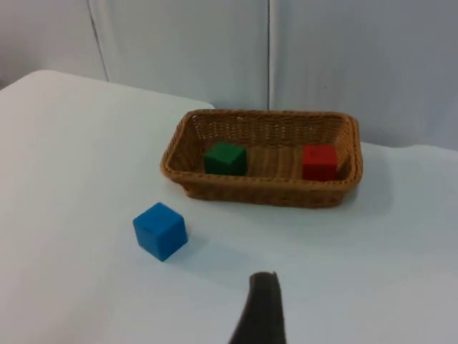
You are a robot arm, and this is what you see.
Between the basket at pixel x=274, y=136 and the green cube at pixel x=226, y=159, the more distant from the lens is the basket.
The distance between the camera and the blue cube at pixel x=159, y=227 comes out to 57.1 centimetres.
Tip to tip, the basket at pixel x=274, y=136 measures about 29.3 centimetres.
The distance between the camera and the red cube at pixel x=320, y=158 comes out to 64.2 centimetres.
